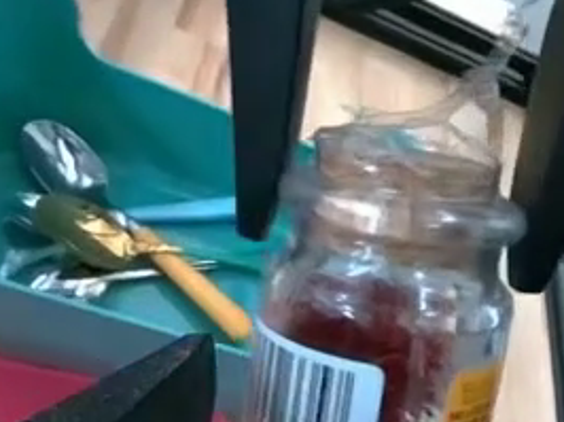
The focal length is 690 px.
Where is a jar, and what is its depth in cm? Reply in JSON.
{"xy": [382, 321], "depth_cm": 9.4}
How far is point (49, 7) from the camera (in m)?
0.383
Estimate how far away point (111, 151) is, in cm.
45.2
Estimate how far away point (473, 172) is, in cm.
10.0
